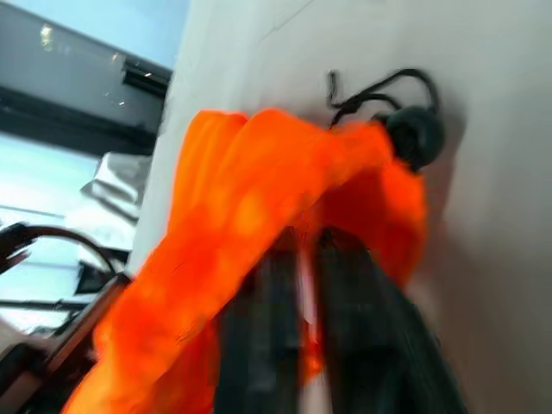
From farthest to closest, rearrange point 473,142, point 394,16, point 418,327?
point 394,16 > point 473,142 > point 418,327

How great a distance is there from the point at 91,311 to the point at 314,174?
0.412 ft

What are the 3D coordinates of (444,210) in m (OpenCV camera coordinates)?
(0.048, 0.001, 0.094)

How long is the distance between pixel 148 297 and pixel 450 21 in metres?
0.118

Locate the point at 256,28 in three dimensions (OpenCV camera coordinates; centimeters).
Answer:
(-1.2, -13.9, 26.4)

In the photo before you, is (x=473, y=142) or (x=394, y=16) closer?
(x=473, y=142)

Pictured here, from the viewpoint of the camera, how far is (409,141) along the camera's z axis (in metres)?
0.090

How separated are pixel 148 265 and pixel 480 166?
89 mm

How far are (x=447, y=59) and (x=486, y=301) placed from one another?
0.071 metres

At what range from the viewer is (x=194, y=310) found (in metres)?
0.073

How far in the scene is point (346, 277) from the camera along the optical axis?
0.222 feet

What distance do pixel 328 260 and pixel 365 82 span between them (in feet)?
0.295

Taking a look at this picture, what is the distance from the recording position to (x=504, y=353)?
0.074m

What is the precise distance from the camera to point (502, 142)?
8.5cm

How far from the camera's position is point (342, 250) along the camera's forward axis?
0.074 meters

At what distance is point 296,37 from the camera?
20.1 centimetres

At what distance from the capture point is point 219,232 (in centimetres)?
7.9

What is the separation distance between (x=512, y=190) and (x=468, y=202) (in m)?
0.011

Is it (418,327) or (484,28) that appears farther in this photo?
(484,28)

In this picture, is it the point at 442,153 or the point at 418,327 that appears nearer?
the point at 418,327

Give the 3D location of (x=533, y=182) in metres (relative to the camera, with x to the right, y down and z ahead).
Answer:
(0.060, -0.006, 0.077)

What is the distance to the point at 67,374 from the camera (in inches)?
5.08

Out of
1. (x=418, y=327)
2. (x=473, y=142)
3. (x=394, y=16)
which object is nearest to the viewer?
(x=418, y=327)
